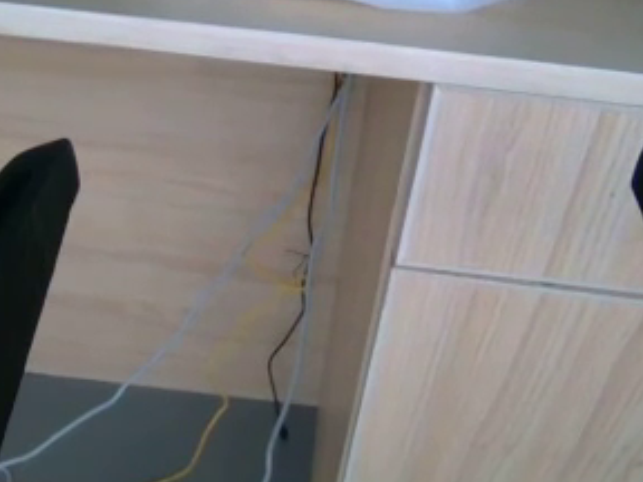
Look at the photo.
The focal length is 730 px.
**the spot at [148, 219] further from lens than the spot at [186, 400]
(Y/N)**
N

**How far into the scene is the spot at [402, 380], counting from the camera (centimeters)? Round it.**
54 centimeters

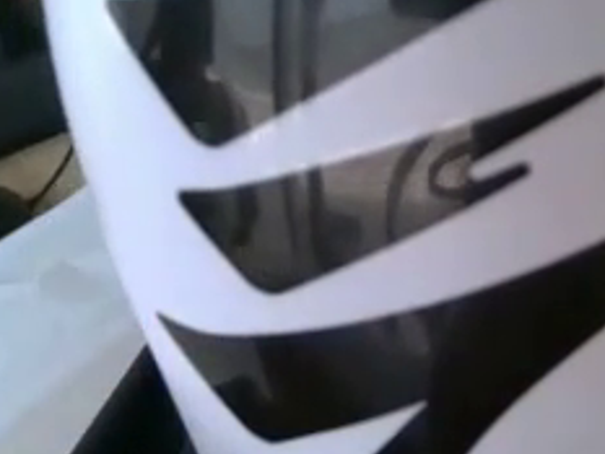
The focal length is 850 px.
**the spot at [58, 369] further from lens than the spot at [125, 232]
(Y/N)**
Y

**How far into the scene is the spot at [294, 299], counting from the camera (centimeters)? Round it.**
6 centimeters

